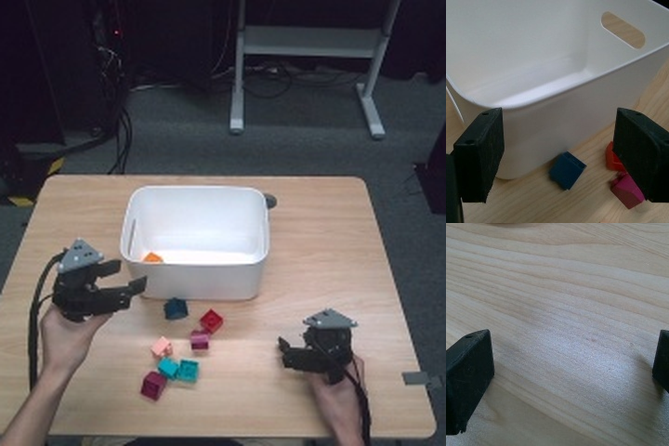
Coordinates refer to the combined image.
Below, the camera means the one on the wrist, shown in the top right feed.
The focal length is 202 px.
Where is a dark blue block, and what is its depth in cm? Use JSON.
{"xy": [567, 170], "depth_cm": 23.2}
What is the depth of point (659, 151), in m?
0.069
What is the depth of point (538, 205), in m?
0.228
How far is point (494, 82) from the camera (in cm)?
32.7
